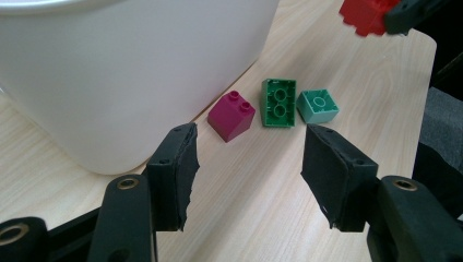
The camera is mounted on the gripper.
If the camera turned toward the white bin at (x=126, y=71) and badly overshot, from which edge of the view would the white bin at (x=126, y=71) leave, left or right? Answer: right
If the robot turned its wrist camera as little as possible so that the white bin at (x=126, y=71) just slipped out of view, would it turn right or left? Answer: right
